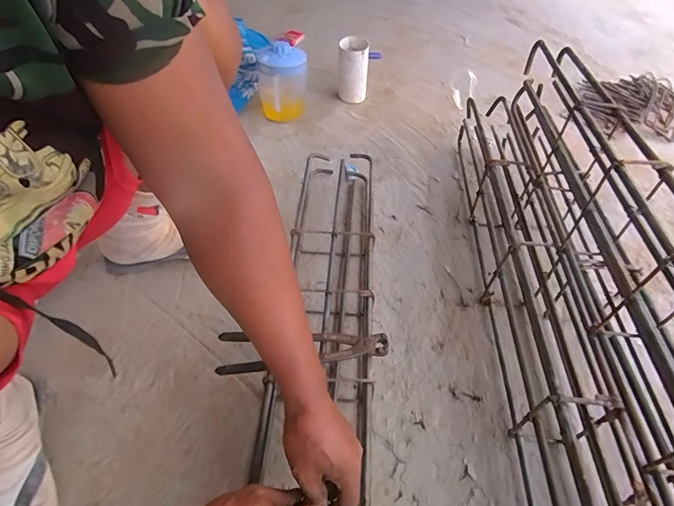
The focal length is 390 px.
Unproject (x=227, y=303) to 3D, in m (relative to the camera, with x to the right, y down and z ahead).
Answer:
(-0.100, 0.046, 0.353)

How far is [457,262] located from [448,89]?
724 mm

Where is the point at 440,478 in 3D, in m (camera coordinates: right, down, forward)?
(0.130, 0.281, 0.486)

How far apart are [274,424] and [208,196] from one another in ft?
1.162

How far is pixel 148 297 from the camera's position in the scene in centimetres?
65.1

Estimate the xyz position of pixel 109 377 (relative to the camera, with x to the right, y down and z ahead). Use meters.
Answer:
(-0.328, 0.180, 0.560)

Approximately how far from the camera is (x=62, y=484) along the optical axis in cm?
46.8

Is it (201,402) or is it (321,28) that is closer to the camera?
(201,402)

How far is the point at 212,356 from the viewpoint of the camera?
23.08 inches

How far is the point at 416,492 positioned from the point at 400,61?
53.89 inches

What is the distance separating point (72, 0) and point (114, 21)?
0.019 metres

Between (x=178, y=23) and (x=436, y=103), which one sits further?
(x=436, y=103)

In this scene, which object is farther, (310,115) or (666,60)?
(666,60)

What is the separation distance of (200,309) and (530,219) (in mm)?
603

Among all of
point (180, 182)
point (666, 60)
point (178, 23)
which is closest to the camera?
point (178, 23)

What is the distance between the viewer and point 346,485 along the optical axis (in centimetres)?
36.4

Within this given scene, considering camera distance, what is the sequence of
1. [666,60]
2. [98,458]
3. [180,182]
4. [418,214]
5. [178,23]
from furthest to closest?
[666,60], [418,214], [98,458], [180,182], [178,23]

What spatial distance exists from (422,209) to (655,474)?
1.867 feet

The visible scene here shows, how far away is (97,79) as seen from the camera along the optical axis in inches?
9.00

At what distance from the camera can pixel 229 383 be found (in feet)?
1.844

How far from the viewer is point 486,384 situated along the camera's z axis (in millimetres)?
567

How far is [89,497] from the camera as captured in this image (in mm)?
464

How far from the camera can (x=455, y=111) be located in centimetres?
113.7
